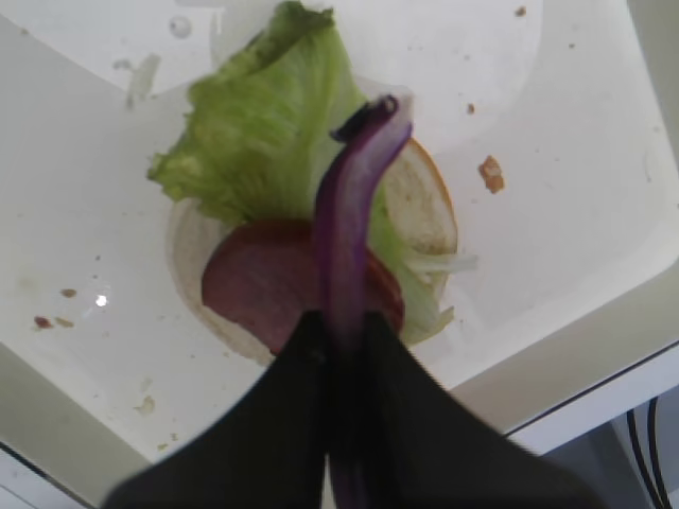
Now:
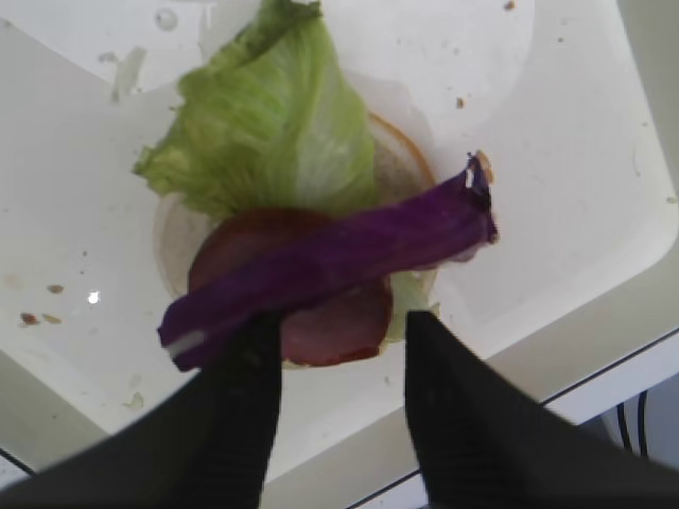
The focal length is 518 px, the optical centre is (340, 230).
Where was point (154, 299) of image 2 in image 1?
[165, 303]
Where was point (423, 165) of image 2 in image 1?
[434, 171]
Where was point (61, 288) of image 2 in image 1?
[73, 292]
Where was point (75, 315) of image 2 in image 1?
[86, 318]
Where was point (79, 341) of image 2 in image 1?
[90, 345]
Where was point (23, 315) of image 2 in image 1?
[37, 319]
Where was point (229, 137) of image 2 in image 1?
[242, 143]
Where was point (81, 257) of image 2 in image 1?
[93, 261]
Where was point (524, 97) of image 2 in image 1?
[535, 102]
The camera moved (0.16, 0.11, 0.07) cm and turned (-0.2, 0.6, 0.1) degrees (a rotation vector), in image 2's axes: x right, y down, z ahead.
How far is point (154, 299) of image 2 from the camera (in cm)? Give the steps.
Same point in image 1: (165, 303)
Lens distortion: small
With the camera's turn undone = (165, 303) rotated by (0.2, -0.6, -0.1) degrees = (159, 302)
Parallax in x = 159 − 154 = 5 px, too small to triangulate
Depth ≈ 18.2 cm
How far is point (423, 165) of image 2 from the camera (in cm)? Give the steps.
Same point in image 1: (434, 171)
Lens distortion: small
With the camera's turn undone = (434, 171) rotated by (0.2, -0.6, -0.1) degrees = (428, 169)
Parallax in x = 428 − 423 = 5 px, too small to triangulate
Depth ≈ 16.4 cm
